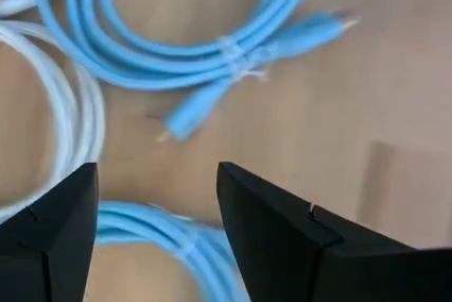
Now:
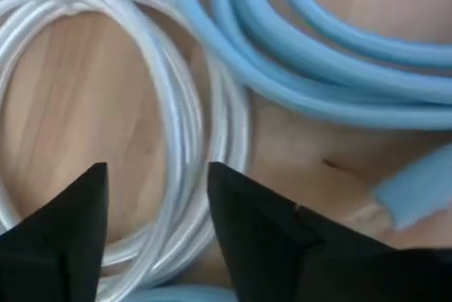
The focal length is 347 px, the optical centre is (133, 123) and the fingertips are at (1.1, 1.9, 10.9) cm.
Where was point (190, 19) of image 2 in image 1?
[60, 43]
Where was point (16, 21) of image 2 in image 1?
out of view
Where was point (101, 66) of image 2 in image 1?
[2, 78]
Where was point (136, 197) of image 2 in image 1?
[38, 163]
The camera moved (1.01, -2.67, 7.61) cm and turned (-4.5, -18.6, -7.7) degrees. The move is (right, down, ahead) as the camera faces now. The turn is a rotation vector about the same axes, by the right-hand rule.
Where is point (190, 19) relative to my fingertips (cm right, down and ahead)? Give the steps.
Match in image 1: (60, 43)
Lens distortion: small
Without the rotation = (60, 43) rotated by (4.5, 18.6, 7.7) degrees = (187, 13)
Shift in y = 13 − 19 = -6 px, too small to triangulate
Depth ≈ 11.6 cm
Right of the camera = (x − centre x) × depth ÷ focal length = (190 − 133) × 11.6 ÷ 347 = 1.9 cm
Down from the camera = (y − centre y) × depth ÷ focal length = (19 − 123) × 11.6 ÷ 347 = -3.5 cm
From the fingertips = (right, down, depth) − fingertips = (1.9, -3.5, 11.6) − (1.1, 1.9, 10.9) = (0.8, -5.4, 0.7) cm
Would closing now pinch that exact spot? no
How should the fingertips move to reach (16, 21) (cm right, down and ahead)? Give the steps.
Match in image 1: out of view, so can't triangulate
Depth ≈ 16.2 cm
Right of the camera = (x − centre x) × depth ÷ focal length = (16 − 133) × 16.2 ÷ 347 = -5.5 cm
Down from the camera = (y − centre y) × depth ÷ focal length = (21 − 123) × 16.2 ÷ 347 = -4.8 cm
From the fingertips = (right, down, depth) − fingertips = (-5.5, -4.8, 16.2) − (1.1, 1.9, 10.9) = (-6.6, -6.7, 5.3) cm
Would closing now pinch that exact spot? no
